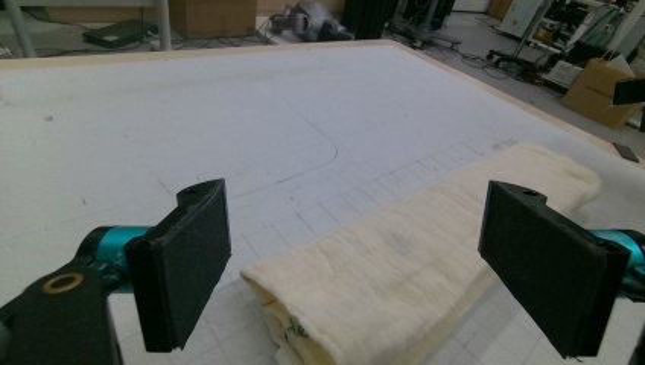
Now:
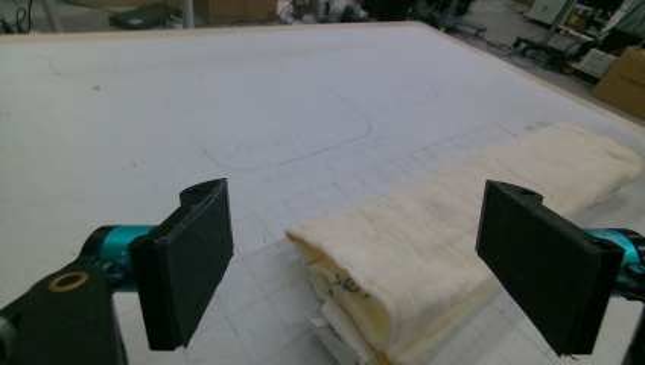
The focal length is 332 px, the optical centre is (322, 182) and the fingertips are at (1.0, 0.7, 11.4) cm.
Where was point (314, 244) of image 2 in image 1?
[266, 287]
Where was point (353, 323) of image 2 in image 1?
out of view
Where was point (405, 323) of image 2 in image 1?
out of view
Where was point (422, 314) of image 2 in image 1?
[374, 361]
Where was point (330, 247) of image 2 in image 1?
[283, 291]
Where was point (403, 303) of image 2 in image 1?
[354, 352]
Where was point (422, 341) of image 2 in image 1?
out of view
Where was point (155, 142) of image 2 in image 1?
[110, 176]
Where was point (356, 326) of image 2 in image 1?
out of view
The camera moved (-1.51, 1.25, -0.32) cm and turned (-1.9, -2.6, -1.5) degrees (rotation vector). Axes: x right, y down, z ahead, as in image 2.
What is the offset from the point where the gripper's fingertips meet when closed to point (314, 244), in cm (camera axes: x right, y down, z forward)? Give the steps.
Same point in image 1: (266, 287)
Lens distortion: small
Without the rotation = (266, 287) rotated by (1.9, 2.6, 1.5) degrees = (279, 273)
Parallax in x = 279 − 314 = -35 px
Pixels from centre = 279 − 322 = -43 px
Depth = (focal length × move right − pixels from centre × move ahead) / parallax = (332 × (-1.51) − (-43) × (-0.32)) / (-35) = (-501.32 − 13.76) / (-35) = -515.08 / (-35) = 14.7 cm
Right of the camera = (x − centre x) × depth / focal length = (314 − 322) × 14.7 / 332 = -0.4 cm
Down from the camera = (y − centre y) × depth / focal length = (244 − 182) × 14.7 / 332 = 2.7 cm
Offset = (right, down, depth) − fingertips = (-0.4, 2.7, 14.7) − (1.0, 0.7, 11.4) = (-1.4, 2.0, 3.3) cm
If I closed now, would that point be between the fingertips? no
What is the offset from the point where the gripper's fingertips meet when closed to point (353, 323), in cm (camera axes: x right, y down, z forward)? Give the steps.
Same point in image 1: out of view, so can't triangulate
Depth ≈ 14.0 cm
Right of the camera = (x − centre x) × depth / focal length = (353 − 322) × 14.0 / 332 = 1.3 cm
Down from the camera = (y − centre y) × depth / focal length = (323 − 182) × 14.0 / 332 = 5.9 cm
Offset = (right, down, depth) − fingertips = (1.3, 5.9, 14.0) − (1.0, 0.7, 11.4) = (0.3, 5.2, 2.6) cm
If I closed now, would that point be between the fingertips? no
